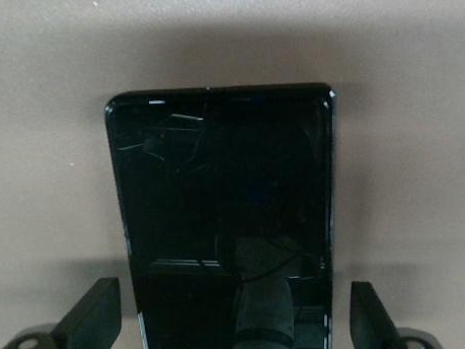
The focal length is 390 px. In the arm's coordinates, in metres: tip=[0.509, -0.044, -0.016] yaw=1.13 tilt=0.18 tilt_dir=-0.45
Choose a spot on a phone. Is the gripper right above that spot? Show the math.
Phone: pixel (224, 237)
Spot straight below the gripper: (239, 290)
Offset right in the image ≈ -0.003 m
Offset up in the image ≈ 0.039 m
Image right, in the arm's axes = (cos(yaw), sin(yaw)) = (cos(1.13), sin(1.13)) = (0.427, 0.904)
Image up, in the arm's axes = (-sin(yaw), cos(yaw)) = (-0.904, 0.427)
Move = offset right × image right + offset up × image up = -0.003 × (0.427, 0.904) + 0.039 × (-0.904, 0.427) = (-0.037, 0.014) m
Target = tip + move = (0.509, -0.044) + (-0.037, 0.014) = (0.472, -0.030) m
Length of the move = √((-0.037)² + 0.014²) = 0.040 m
Lined up (within 0.02 m)? 0.040 ≥ 0.02, so no
